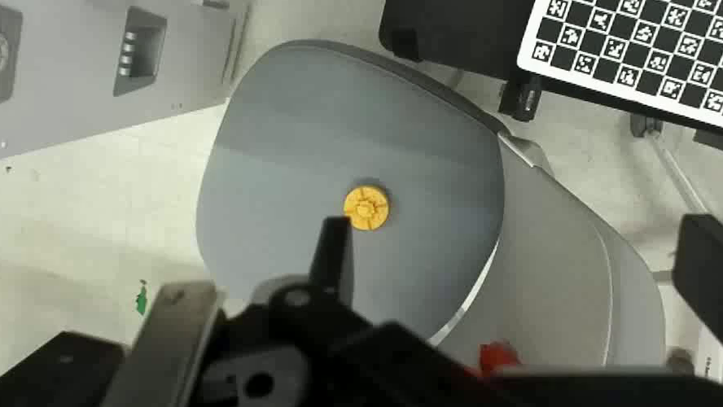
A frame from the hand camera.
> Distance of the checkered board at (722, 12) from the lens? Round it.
Measured from the camera, the checkered board at (722, 12) is 56 cm away.
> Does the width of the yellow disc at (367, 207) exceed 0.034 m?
yes
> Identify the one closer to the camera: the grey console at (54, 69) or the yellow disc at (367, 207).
Of the two, the grey console at (54, 69) and the yellow disc at (367, 207), the one nearest the camera is the grey console.
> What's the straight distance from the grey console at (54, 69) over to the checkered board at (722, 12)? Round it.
Straight-line distance, the grey console at (54, 69) to the checkered board at (722, 12): 80 cm.
